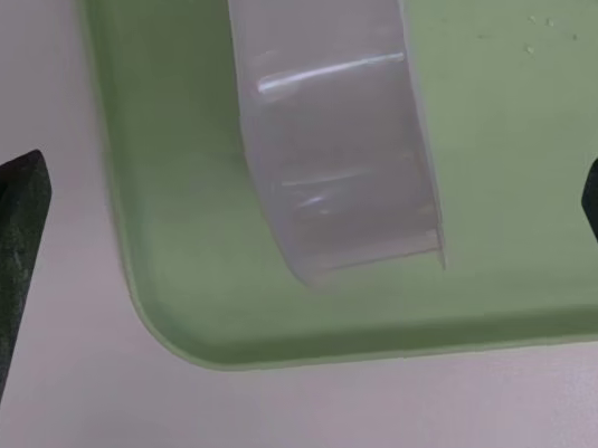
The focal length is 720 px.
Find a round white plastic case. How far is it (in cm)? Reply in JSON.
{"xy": [328, 97], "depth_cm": 14.0}
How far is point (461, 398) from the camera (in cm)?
25.4
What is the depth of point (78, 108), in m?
0.252
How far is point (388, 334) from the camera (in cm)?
25.2
